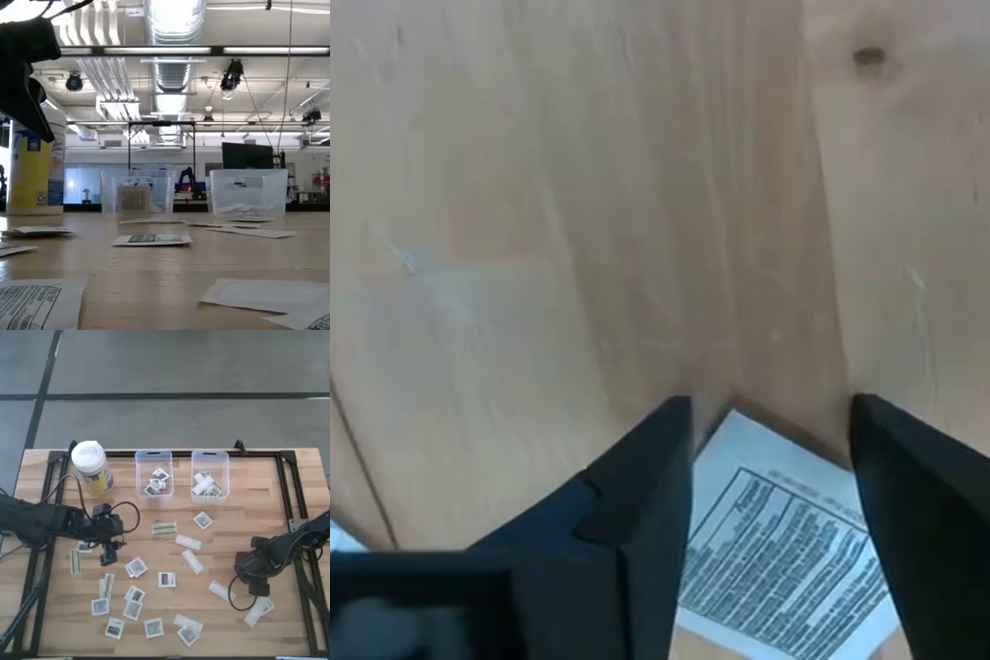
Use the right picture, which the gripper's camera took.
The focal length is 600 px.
### From where this photo was taken, how far away is the printed packet at pixel 778,539? Reply in plain English.
It's 4.4 inches away.

### what correction lines the end effector up with the printed packet at pixel 778,539? horizontal and vertical
Reply in plain English.
0.1 inches to the left and 0.8 inches down should do it.

